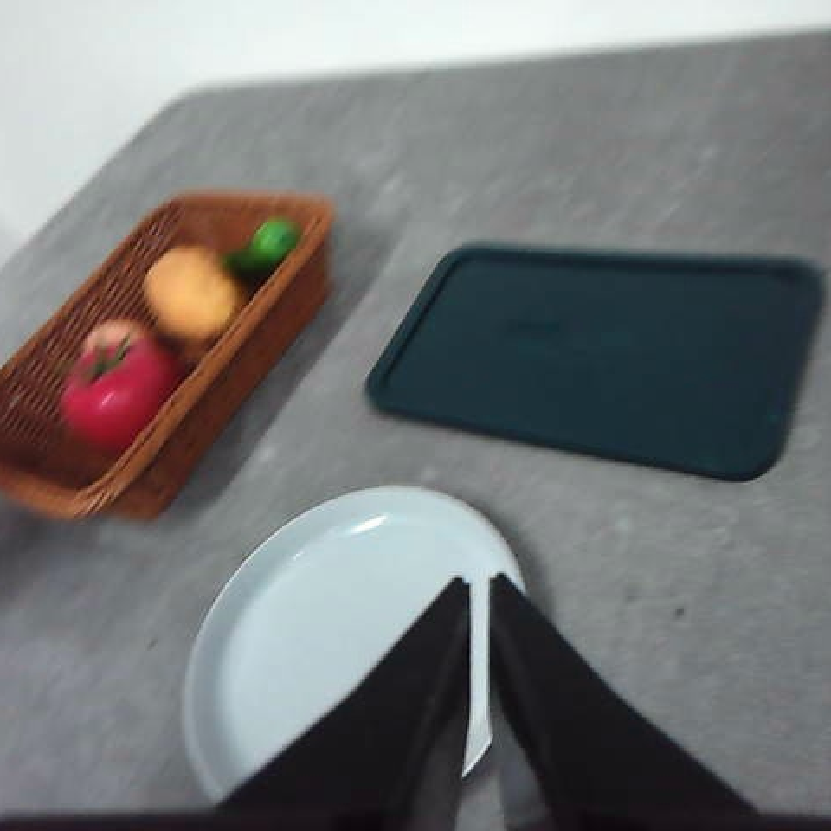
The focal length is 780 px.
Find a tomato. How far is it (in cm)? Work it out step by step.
Pixel: (118, 385)
Edges: (81, 434), (152, 339)
Apparent span = √((152 − 81)² + (434 − 339)²) = 119 px
True span ≈ 7.8 cm
Distance from the camera = focal length × true span / apparent span = 780 × 7.8 / 119 = 51.1 cm
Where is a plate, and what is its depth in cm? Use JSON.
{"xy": [326, 596], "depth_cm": 43.7}
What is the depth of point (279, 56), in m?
0.890
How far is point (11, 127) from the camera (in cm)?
102.1
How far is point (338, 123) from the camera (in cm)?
79.4
